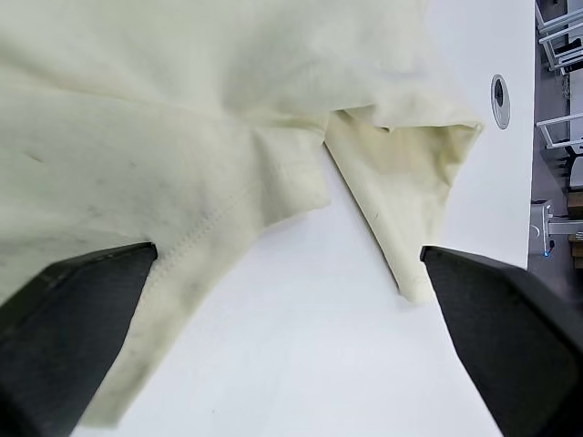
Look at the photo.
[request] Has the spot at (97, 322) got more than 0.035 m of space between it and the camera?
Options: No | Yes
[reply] Yes
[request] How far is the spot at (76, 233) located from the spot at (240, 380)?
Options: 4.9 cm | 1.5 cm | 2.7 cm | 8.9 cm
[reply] 8.9 cm
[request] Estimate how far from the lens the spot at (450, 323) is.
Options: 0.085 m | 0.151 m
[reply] 0.085 m
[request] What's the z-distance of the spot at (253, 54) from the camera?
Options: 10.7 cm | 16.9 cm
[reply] 10.7 cm
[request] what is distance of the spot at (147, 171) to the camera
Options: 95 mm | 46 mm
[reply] 95 mm
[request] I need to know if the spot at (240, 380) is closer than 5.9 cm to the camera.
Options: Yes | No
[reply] No
